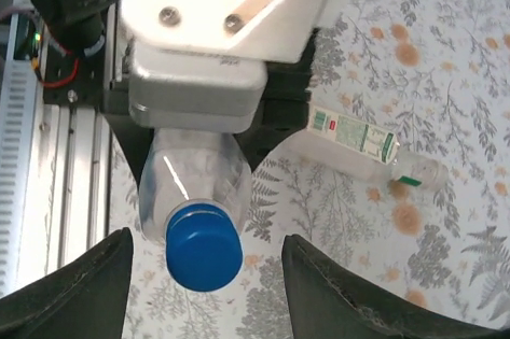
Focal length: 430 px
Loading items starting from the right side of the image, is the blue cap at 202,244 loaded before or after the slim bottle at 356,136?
after
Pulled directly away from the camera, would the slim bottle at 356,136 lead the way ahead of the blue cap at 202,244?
yes
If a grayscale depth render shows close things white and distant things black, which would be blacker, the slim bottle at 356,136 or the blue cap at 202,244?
the slim bottle
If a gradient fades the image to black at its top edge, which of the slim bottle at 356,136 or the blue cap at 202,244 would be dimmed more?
the slim bottle
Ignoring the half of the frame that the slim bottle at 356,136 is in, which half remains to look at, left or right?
left
